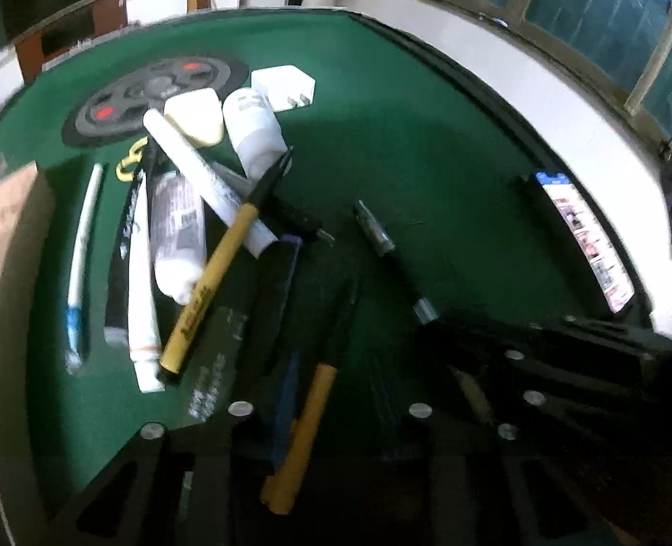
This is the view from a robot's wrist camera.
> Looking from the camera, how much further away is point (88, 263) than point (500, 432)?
Point (88, 263) is farther by 6 centimetres.
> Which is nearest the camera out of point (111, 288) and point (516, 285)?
Point (111, 288) is closest.
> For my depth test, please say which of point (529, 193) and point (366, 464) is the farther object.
Point (529, 193).
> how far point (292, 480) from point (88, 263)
Close to 16 centimetres.
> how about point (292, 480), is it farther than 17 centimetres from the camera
nope
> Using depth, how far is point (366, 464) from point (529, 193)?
Estimated: 25 centimetres.
